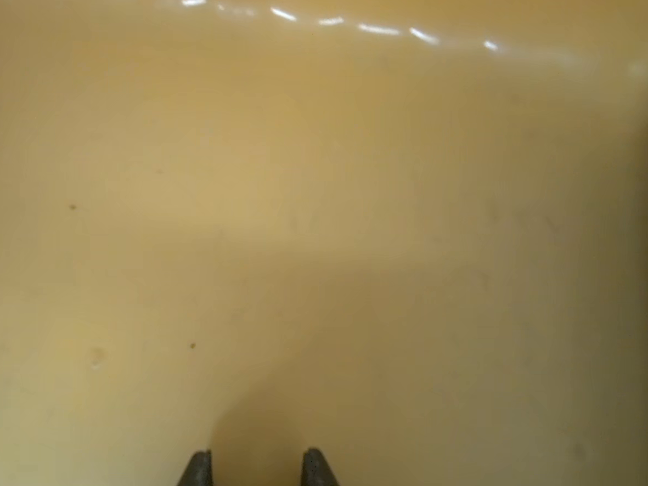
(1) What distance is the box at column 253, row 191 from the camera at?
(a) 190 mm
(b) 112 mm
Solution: (b)
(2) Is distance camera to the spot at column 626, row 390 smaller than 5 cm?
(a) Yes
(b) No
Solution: (b)
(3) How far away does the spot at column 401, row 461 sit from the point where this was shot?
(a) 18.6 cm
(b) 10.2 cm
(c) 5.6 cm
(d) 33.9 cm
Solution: (b)
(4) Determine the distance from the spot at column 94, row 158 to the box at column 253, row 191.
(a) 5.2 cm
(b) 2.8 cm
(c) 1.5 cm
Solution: (a)
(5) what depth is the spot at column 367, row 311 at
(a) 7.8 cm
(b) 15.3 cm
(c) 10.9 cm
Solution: (c)
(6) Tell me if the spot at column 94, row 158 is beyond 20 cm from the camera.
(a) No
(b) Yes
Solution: (a)
